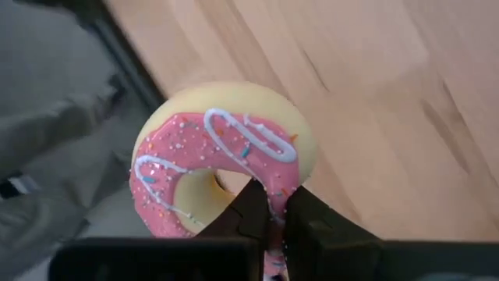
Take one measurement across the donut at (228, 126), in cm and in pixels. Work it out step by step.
True span ~ 5.9 cm
Opposite edges: (136, 144), (295, 189)
Span in the image = sqrt((295 - 136)**2 + (189 - 144)**2) = 165 px
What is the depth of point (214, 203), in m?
0.106
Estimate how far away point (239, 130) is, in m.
0.080
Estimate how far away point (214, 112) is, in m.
0.080
